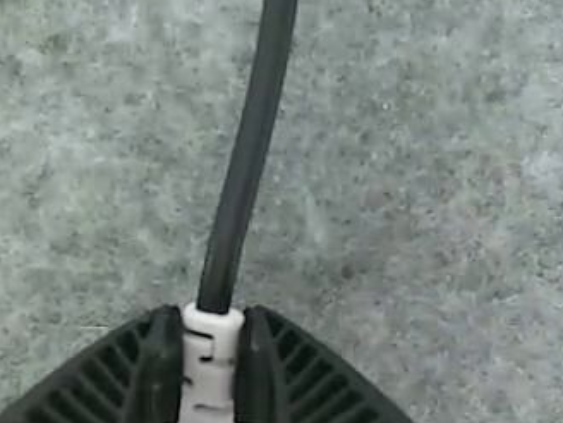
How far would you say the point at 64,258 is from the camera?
177mm

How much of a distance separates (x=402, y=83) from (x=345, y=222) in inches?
1.45

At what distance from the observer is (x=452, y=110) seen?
188mm

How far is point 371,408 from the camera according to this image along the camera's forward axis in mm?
106

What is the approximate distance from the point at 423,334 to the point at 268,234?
0.043 metres

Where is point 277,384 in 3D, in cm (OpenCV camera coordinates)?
(-0.1, 2.5, 11.3)

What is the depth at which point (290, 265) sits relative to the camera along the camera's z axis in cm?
18.1

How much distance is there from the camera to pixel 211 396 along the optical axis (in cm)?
13.6

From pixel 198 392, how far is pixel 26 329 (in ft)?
0.192

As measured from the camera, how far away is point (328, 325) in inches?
7.08

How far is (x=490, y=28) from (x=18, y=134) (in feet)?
0.382

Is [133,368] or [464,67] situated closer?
[133,368]

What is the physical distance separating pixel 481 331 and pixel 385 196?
38 millimetres

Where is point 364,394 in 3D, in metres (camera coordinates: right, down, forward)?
(0.012, 0.026, 0.109)

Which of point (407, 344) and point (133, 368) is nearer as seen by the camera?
point (133, 368)

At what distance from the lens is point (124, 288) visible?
0.178 m

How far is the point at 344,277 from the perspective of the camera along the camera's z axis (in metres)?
0.181

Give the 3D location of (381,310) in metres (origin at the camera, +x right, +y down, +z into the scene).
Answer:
(0.023, 0.023, 0.181)

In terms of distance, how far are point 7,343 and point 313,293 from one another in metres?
0.071

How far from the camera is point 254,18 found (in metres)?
0.187
